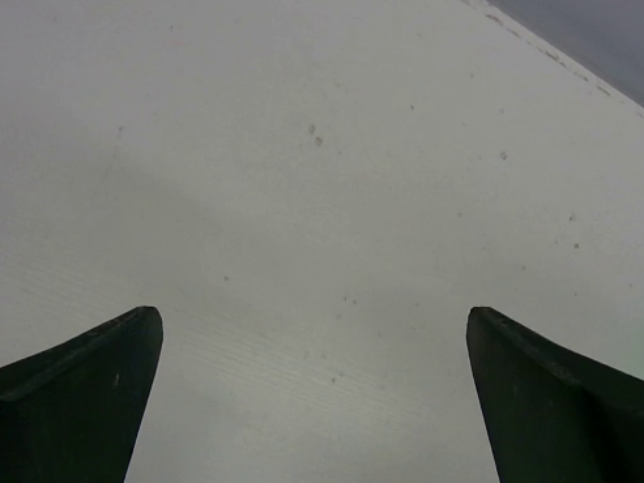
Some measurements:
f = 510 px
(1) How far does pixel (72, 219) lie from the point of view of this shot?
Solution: 32.2 centimeters
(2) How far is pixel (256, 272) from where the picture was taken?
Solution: 35.2 centimeters
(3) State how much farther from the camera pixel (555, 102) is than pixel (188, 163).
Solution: 14.8 centimeters
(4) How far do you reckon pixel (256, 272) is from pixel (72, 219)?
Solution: 12.0 centimeters
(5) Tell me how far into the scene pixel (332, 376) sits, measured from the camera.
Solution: 34.9 centimeters
